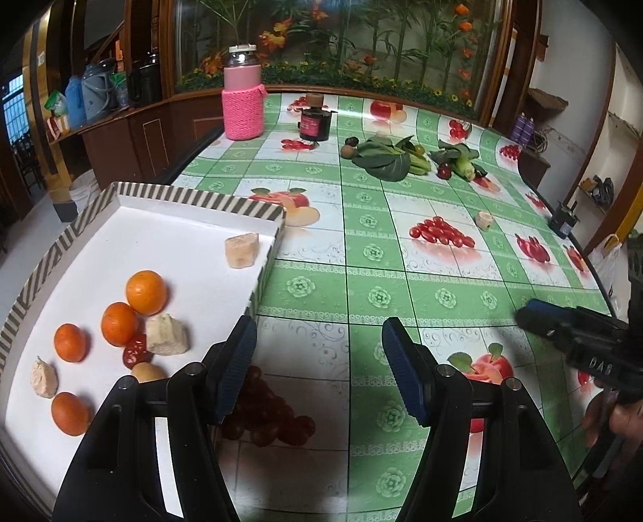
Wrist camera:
| depth reading for the spot at <442, 70> | 95 cm |
| the spot at <271, 113> depth (from camera) | 51 cm |
| farthest of the spot at <353, 149> and the spot at <233, 237> | the spot at <353, 149> |
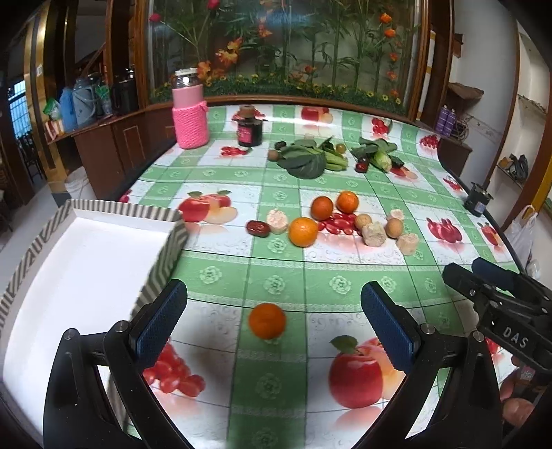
| depth reading for the spot at <273, 370> | 14 cm |
| the spot at <276, 268> depth (from camera) | 22 cm |
| farthest of the spot at <109, 149> and the spot at <375, 145> | the spot at <109, 149> |
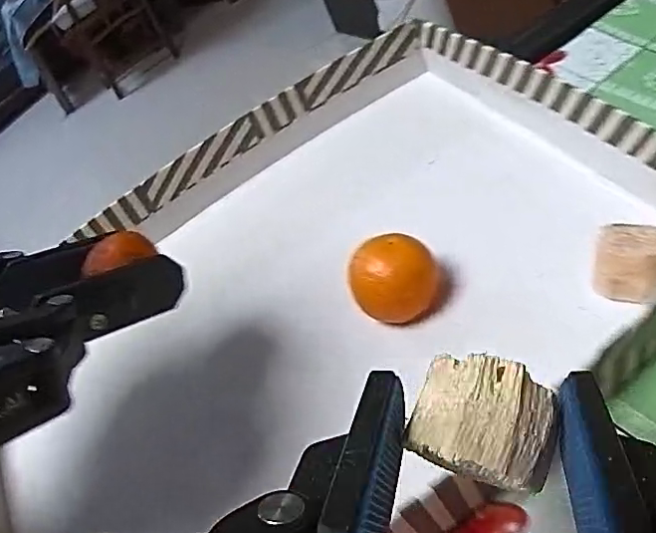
| depth reading for the spot at <623, 262> | 20 cm |
| the spot at <447, 252> depth (from camera) | 25 cm |
| farthest of the spot at <548, 208> and the spot at <477, 145> | the spot at <477, 145> |
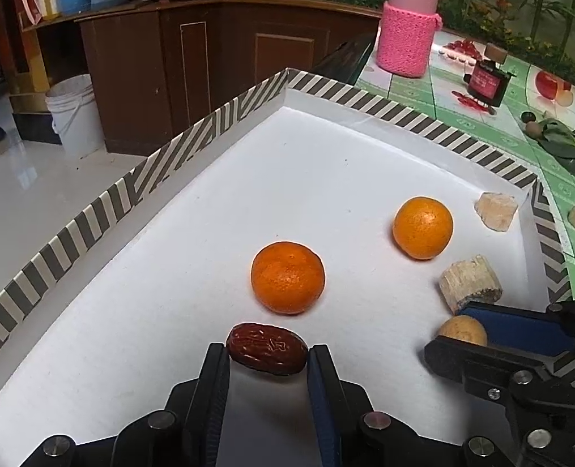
| depth reading for the spot at <19, 85> | 144 cm |
| the spot at <17, 408> depth (from camera) | 9 cm |
| farthest of the spot at <72, 424> and the spot at <410, 398> | the spot at <410, 398> |
